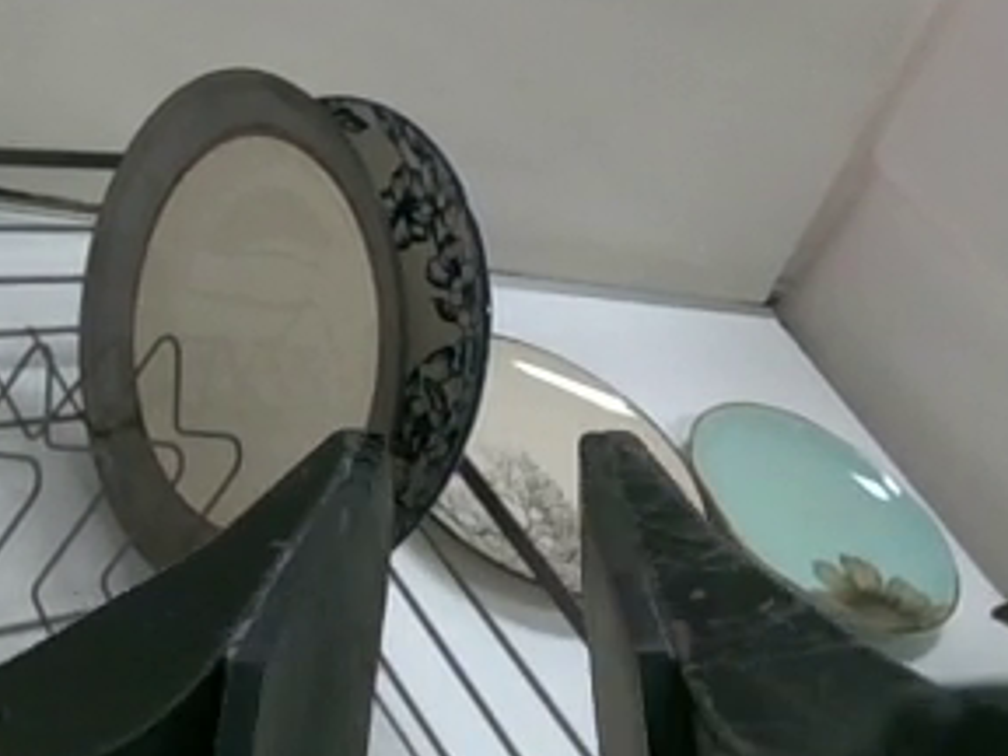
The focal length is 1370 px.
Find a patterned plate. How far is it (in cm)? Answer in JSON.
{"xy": [442, 257], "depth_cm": 51.3}
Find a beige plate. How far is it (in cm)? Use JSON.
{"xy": [236, 302], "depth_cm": 58.2}
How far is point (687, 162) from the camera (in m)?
1.04
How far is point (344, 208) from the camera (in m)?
0.53
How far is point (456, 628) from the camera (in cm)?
66.2
